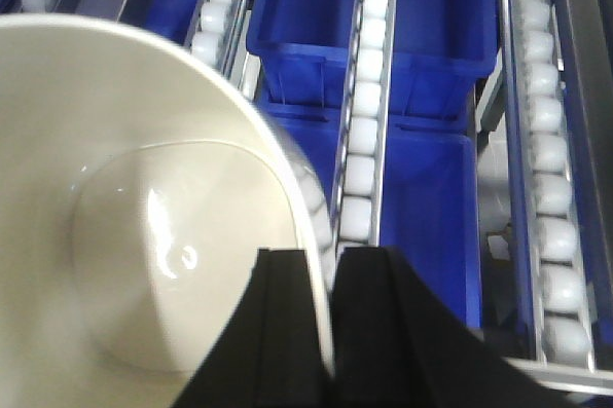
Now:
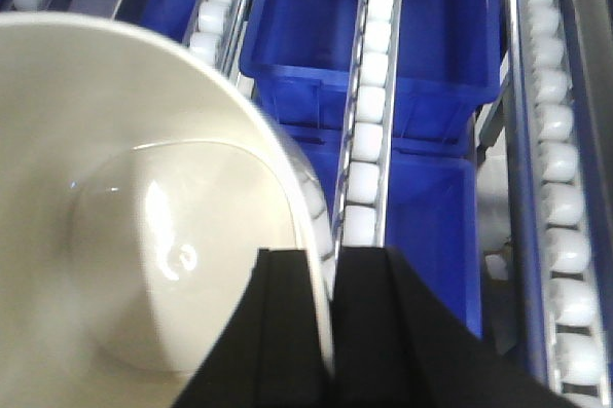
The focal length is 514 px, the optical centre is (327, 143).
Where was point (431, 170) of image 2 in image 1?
[432, 145]
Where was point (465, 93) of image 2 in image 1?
[463, 66]
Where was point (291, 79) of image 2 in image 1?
[296, 56]
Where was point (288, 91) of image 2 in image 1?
[293, 69]
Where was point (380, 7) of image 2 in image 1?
out of view
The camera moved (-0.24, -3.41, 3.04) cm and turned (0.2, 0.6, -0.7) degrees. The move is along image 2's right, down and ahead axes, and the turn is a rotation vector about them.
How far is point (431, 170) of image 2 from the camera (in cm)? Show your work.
Match in image 1: (432, 145)
Lens distortion: small
Without the rotation = (432, 145) rotated by (-0.2, -0.6, 0.7) degrees = (426, 148)
Shift in y = 148 − 170 = -22 px
Pixels from centre = 148 − 143 = 5 px
Depth = (focal length × move down − pixels from centre × move ahead) ÷ shift = (514 × (-3.41) − 5 × 3.04) ÷ (-22) = (-1752.74 − 15.2) ÷ (-22) = -1767.94 ÷ (-22) = 80.4 cm
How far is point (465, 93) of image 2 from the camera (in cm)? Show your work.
Match in image 1: (463, 66)
Lens distortion: small
Without the rotation = (463, 66) rotated by (-0.2, -0.6, 0.7) degrees = (458, 70)
Shift in y = 70 − 93 = -23 px
Pixels from centre = 70 − 143 = -73 px
Depth = (focal length × move down − pixels from centre × move ahead) ÷ shift = (514 × (-3.41) − (-73) × 3.04) ÷ (-23) = (-1752.74 − (-221.92)) ÷ (-23) = -1530.82 ÷ (-23) = 66.6 cm
